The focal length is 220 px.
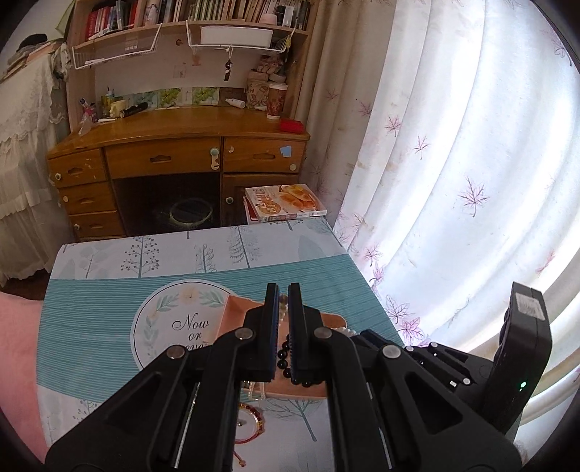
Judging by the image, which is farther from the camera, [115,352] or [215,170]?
[215,170]

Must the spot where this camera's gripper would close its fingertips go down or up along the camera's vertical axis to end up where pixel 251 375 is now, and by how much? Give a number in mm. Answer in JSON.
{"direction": "down", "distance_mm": 17}

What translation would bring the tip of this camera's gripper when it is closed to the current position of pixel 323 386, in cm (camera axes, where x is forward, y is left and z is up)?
(12.2, -5.6, -18.7)

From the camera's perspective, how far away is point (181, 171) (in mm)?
790

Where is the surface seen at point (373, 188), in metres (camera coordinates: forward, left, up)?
(0.603, -0.259, 0.115)

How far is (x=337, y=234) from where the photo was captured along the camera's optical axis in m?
0.819

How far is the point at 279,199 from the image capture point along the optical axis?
75.0cm

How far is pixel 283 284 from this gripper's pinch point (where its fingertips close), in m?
0.264

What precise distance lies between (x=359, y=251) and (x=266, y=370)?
0.627 meters

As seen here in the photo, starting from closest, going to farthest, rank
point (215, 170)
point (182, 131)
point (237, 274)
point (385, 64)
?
point (237, 274)
point (385, 64)
point (182, 131)
point (215, 170)

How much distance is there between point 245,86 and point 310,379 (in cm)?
135.1

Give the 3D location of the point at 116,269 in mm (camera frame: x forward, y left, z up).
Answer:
(330, 316, -78)

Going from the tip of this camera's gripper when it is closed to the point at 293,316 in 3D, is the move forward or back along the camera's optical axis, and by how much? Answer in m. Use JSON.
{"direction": "back", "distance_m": 0.037}

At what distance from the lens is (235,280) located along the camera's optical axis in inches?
14.72

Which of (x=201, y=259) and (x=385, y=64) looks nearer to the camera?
(x=201, y=259)

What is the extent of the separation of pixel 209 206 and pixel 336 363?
3.477 ft

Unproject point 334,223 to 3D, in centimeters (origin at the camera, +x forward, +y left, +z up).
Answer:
(85.1, -19.6, 1.9)

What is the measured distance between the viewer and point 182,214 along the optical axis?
1041 mm

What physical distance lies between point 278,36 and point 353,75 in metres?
0.547

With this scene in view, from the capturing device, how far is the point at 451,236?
0.342 meters

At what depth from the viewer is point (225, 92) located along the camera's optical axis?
107.6 cm

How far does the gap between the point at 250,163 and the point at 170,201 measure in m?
0.466

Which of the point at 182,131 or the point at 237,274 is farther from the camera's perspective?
the point at 182,131

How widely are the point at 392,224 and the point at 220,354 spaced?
21.31 inches

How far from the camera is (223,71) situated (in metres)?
0.989

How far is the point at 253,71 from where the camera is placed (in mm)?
982

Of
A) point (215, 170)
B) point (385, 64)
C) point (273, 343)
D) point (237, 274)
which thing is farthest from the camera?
point (215, 170)
